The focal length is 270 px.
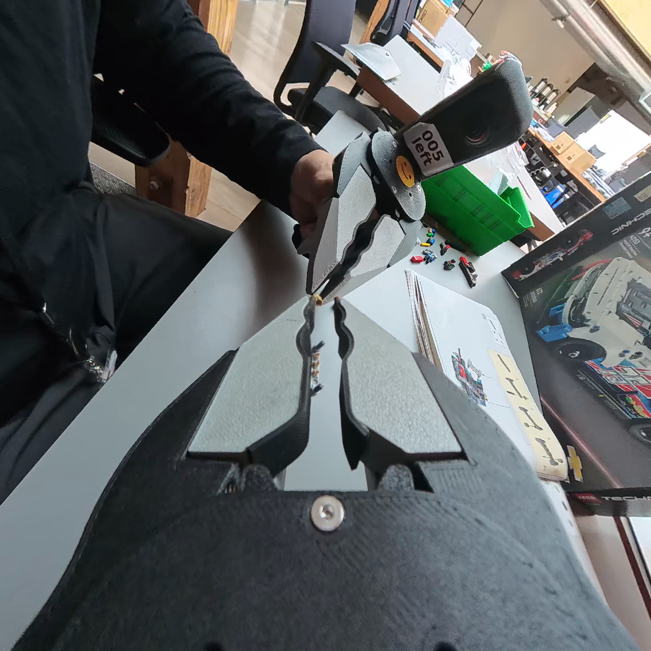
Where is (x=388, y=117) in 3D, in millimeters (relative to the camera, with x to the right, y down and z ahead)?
(152, -502, 659)

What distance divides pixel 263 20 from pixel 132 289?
438.5 centimetres

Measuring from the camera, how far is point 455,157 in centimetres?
20.6

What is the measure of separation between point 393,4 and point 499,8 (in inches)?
213.16

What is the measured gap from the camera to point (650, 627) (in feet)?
0.950

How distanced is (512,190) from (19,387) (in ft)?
2.872

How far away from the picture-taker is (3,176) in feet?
0.523

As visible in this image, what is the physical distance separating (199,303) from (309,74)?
148.3cm

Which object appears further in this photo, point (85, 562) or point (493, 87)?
point (493, 87)

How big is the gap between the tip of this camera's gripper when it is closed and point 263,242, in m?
0.180

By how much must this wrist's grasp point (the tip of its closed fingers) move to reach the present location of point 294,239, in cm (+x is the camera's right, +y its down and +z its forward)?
(-3.2, -7.6, 13.3)

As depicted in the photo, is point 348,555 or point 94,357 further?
point 94,357

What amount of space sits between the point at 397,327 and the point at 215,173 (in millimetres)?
1497

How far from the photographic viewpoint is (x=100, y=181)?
3.403 feet

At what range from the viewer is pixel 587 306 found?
437 millimetres

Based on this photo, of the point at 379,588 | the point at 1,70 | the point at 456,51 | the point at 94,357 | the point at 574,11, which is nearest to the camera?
the point at 379,588

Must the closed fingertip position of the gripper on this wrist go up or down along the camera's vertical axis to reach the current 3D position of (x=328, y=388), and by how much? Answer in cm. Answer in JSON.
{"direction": "down", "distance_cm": 7.1}

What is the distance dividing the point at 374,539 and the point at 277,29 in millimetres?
4672

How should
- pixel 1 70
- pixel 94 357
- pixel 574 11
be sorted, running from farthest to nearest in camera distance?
pixel 574 11, pixel 94 357, pixel 1 70

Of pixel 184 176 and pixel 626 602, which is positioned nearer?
pixel 626 602

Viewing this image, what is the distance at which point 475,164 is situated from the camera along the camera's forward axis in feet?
1.853

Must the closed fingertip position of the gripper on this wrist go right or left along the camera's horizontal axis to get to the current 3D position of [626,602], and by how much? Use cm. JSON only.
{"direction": "right", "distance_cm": 32.0}

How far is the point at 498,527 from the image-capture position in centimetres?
5.2

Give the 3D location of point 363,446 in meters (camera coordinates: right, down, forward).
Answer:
(0.010, 0.031, 0.070)

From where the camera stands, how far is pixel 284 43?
3.001 metres

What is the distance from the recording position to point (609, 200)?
465 millimetres

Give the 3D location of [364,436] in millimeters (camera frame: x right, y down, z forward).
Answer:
(10, 28, 68)
